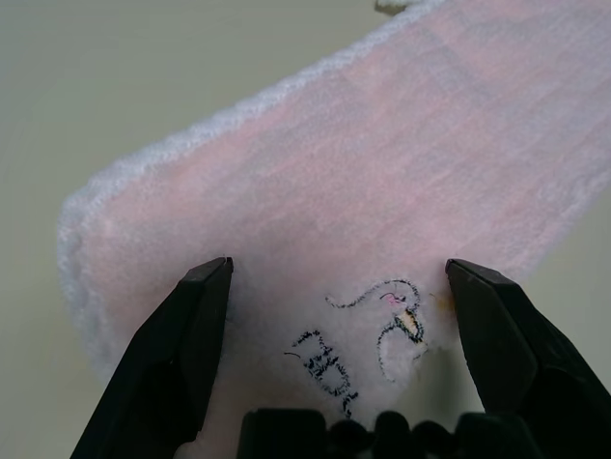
| point 543,304 distance to camera | 0.132 m |
| depth at point 285,119 | 0.161 m |
| point 98,204 depth (from camera) | 0.135 m |
| point 585,223 depth estimate | 0.146 m |
